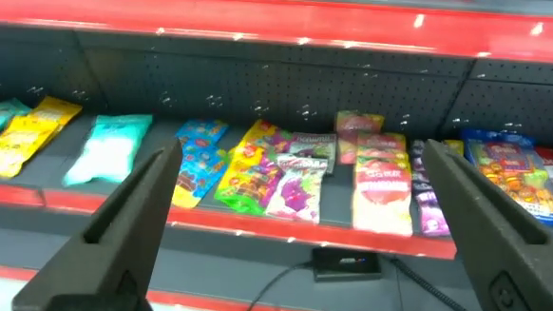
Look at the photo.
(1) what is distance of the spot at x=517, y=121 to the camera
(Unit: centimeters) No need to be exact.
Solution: 71
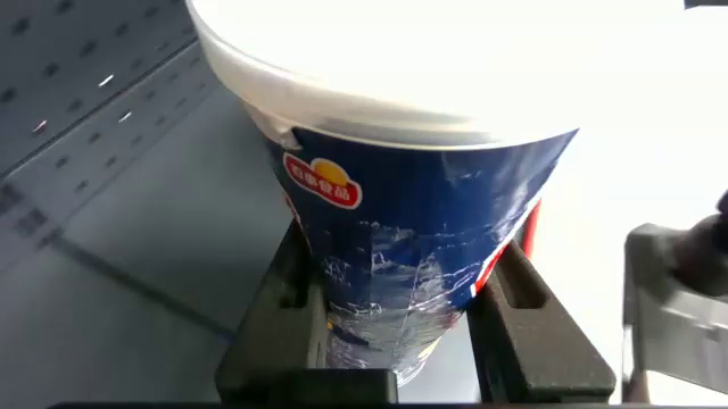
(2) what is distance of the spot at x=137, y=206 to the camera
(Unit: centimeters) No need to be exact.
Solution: 27
